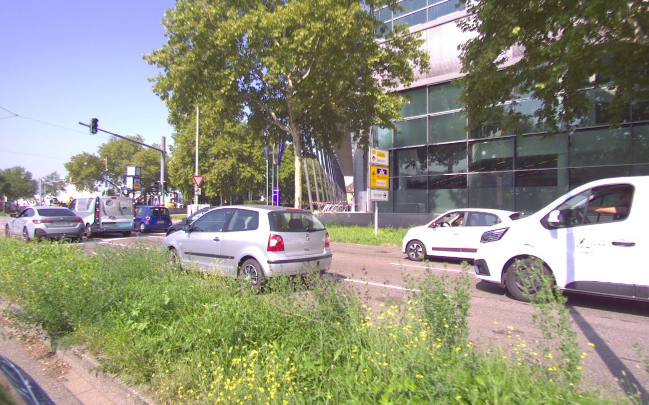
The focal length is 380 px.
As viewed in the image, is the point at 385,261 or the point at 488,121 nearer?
the point at 385,261

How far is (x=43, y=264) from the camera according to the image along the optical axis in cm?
631

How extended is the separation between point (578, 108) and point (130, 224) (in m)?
20.1

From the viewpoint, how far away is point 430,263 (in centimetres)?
1085

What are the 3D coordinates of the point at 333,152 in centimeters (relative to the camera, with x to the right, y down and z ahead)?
(54, -300, 2328)

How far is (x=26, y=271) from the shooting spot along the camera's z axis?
6509 millimetres

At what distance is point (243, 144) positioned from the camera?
51.8 metres

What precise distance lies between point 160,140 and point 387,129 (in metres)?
16.9

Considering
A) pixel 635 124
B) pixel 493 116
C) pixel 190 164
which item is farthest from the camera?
pixel 190 164

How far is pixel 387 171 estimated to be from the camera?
17.1 metres

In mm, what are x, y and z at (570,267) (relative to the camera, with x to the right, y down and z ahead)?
(3609, 930, 5571)

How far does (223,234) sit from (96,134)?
58.2 feet

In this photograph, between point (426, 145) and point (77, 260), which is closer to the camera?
point (77, 260)

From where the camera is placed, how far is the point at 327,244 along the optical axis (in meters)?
6.75

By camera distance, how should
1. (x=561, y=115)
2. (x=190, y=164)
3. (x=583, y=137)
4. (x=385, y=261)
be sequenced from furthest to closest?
(x=190, y=164), (x=583, y=137), (x=561, y=115), (x=385, y=261)

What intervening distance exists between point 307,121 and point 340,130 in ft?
7.47

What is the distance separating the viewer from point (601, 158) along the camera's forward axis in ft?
61.8

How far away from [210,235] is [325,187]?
54028 millimetres

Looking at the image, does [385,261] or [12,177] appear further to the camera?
[12,177]

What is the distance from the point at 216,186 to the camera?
55473 mm

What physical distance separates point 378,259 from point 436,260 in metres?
1.79

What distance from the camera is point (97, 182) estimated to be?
80210mm

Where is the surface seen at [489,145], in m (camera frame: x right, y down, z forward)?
(13.17, -4.42, 30.17)
